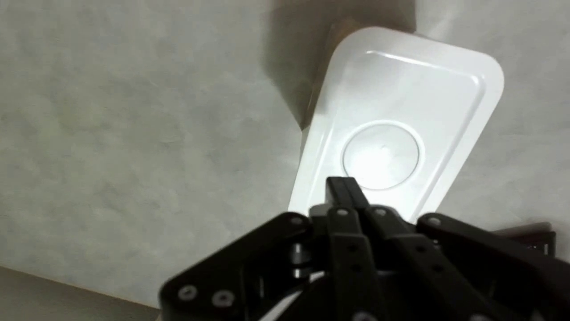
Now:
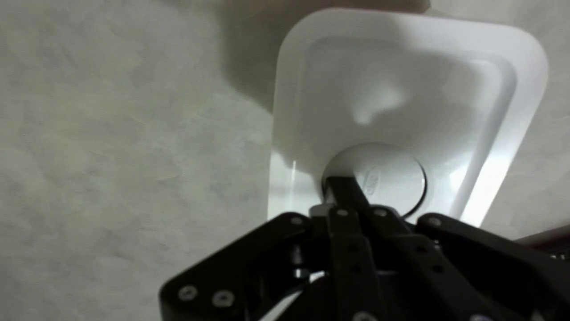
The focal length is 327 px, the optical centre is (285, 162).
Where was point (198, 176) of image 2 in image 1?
[198, 143]
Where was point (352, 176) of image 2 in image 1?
moved
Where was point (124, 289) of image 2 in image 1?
[111, 241]
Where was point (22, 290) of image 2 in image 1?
[14, 230]
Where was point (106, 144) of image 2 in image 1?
[122, 102]
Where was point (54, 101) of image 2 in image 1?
[83, 57]
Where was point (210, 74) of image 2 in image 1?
[224, 54]
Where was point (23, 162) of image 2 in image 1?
[43, 108]
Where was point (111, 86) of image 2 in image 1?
[136, 52]
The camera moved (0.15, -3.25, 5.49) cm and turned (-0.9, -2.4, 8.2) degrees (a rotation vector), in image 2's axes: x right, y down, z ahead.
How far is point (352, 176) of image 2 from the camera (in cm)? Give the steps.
In image 1: it moved, so can't triangulate
Depth by eye ≈ 16.6 cm
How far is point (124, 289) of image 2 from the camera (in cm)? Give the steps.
In image 1: (111, 241)
Lens distortion: small
Without the rotation = (111, 241) rotated by (0.9, 2.4, -8.2) degrees = (141, 256)
Parallax in y = 256 − 289 = -33 px
Pixels from centre = 256 − 162 = 94 px
Depth = (focal length × move down − pixels from centre × move ahead) / parallax = (327 × (-3.25) − 94 × 5.49) / (-33) = (-1062.75 − 516.06) / (-33) = -1578.81 / (-33) = 47.8 cm
